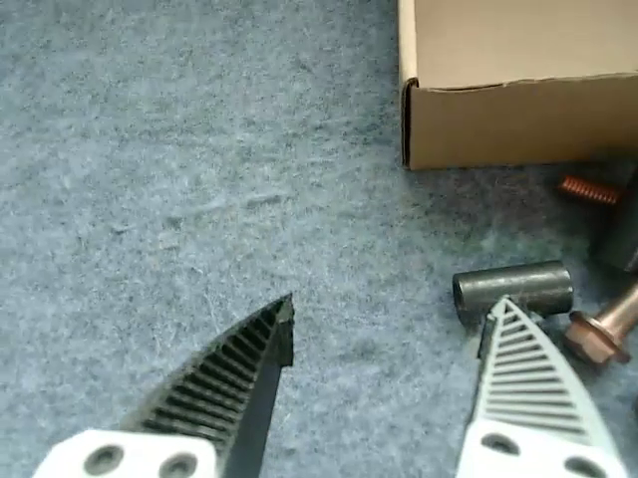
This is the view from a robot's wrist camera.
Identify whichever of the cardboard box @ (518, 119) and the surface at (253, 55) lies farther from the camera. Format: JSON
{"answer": "surface at (253, 55)"}
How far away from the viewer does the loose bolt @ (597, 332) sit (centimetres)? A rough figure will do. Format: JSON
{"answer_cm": 13}
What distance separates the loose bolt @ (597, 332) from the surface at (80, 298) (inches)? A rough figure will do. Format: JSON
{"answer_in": 8}
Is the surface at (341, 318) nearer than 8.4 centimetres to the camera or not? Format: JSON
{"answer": false}
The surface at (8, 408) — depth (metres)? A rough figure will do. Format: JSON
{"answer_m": 0.18}
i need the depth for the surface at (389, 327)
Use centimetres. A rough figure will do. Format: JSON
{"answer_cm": 16}
